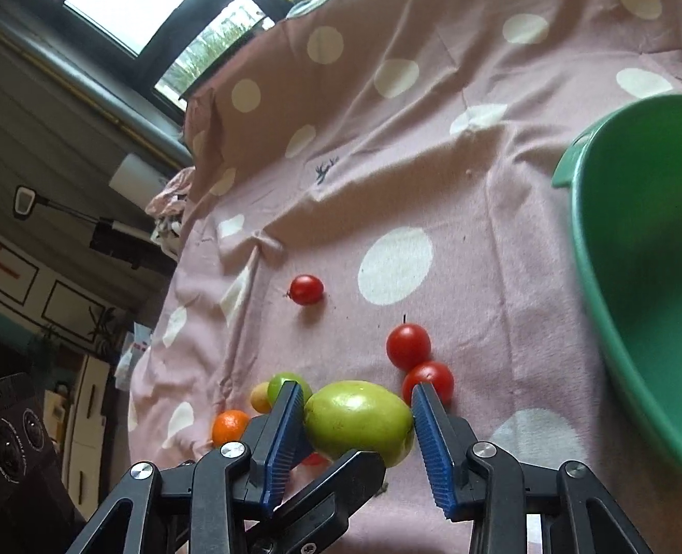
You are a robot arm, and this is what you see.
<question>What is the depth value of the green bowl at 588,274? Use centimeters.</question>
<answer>8.4 centimeters</answer>
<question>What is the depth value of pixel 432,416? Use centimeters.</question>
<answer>9.2 centimeters</answer>
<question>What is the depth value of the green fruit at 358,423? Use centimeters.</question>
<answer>9.8 centimeters</answer>
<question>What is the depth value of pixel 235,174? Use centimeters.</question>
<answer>59.7 centimeters</answer>
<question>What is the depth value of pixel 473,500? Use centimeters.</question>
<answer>5.7 centimeters</answer>
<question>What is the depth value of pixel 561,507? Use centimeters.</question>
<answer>4.8 centimeters</answer>
